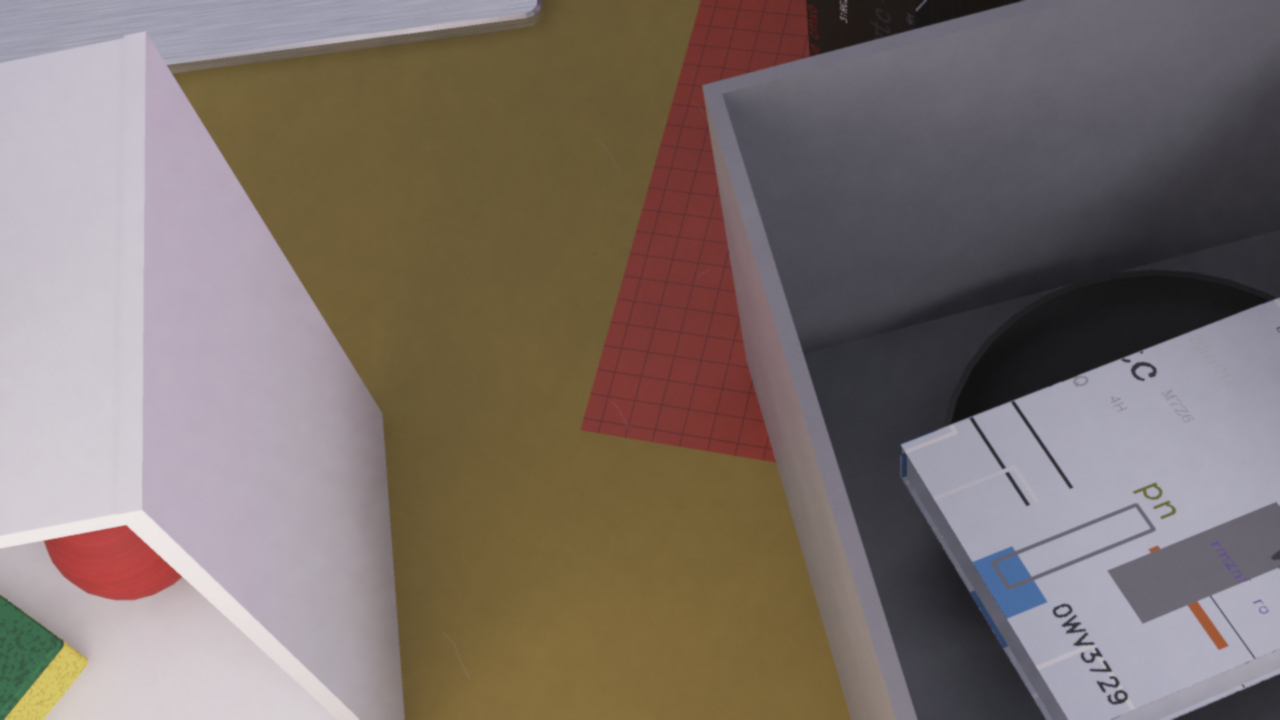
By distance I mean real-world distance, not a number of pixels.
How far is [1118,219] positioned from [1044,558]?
0.630 ft

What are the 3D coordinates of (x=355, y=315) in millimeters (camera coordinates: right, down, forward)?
(-147, -23, 841)

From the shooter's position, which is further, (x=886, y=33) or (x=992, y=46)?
(x=886, y=33)

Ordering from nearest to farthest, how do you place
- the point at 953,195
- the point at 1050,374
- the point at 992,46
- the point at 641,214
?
the point at 992,46, the point at 953,195, the point at 1050,374, the point at 641,214

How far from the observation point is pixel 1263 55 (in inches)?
25.93

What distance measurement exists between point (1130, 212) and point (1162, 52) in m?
0.117

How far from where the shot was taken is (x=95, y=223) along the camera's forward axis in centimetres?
51.7

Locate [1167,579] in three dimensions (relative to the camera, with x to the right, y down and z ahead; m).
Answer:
(0.202, 0.084, 0.622)

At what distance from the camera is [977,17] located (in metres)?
0.604

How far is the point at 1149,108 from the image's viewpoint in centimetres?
67.4

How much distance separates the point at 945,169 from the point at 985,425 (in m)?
0.108

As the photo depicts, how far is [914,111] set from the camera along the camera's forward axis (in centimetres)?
63.9

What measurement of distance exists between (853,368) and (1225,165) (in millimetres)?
192

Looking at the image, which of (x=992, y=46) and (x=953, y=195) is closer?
(x=992, y=46)

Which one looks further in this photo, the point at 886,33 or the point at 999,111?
the point at 886,33

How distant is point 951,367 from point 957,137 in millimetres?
152

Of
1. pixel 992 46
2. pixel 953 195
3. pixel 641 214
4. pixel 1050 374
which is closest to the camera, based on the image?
pixel 992 46

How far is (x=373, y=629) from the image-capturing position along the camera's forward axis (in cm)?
71.0

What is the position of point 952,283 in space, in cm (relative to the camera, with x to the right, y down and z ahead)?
(14.7, -3.6, 76.5)

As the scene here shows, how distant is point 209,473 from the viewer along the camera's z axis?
1.744ft

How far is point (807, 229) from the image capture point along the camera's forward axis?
696 mm

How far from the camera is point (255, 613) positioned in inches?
21.71

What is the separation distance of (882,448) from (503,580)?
7.41 inches
